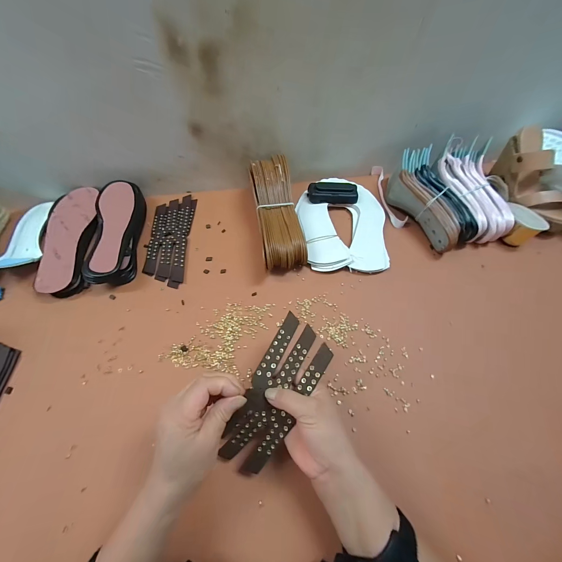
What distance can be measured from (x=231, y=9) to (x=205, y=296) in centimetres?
42.1

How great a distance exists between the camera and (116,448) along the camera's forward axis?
313 mm

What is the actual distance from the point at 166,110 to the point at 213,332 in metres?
0.40

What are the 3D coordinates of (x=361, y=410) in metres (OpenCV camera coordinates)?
(0.113, 0.182, 0.346)

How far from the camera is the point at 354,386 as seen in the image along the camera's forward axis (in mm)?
362

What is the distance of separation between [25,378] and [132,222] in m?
0.29

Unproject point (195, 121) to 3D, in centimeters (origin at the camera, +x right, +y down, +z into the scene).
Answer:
(-15.9, -29.5, 45.8)

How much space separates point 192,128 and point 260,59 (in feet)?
0.54

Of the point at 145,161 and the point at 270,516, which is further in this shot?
the point at 145,161

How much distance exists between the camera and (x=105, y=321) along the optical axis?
15.61 inches

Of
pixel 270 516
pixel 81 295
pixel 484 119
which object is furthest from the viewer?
pixel 484 119

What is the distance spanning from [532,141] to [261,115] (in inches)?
23.26

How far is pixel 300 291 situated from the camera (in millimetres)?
443

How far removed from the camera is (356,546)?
0.23m

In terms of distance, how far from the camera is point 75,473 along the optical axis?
29.6cm

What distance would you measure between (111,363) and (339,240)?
432 mm

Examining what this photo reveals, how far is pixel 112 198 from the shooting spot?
0.47 metres

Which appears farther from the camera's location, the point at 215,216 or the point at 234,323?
the point at 215,216

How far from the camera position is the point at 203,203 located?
1.779 ft

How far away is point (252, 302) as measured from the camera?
1.405 ft

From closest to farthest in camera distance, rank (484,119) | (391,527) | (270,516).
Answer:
(391,527), (270,516), (484,119)

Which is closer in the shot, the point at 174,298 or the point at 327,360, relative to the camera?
the point at 327,360

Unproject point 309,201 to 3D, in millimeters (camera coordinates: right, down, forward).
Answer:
(62, -174, 540)
